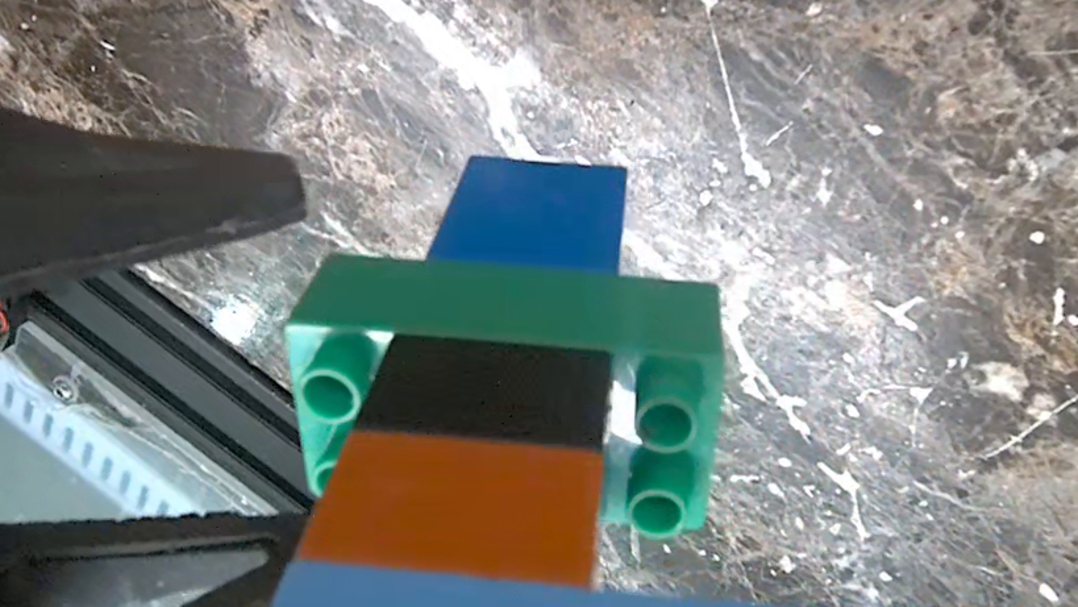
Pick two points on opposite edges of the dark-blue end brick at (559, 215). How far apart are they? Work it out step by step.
Physical size: about 3.1 cm
Opposite edges: (448, 206), (622, 221)
Size in pixels = sqrt((622 - 448)^2 + (221 - 206)^2) = 175 px
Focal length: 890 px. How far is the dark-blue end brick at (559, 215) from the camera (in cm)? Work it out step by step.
Distance = focal length * physical size / size in pixels = 890 * 3.1 / 175 = 15.8 cm
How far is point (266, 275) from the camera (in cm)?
33.7
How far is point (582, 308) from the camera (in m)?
0.131
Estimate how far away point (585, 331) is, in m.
0.127
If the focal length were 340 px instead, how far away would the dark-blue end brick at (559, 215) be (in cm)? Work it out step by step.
Distance = focal length * physical size / size in pixels = 340 * 3.1 / 175 = 6.0 cm
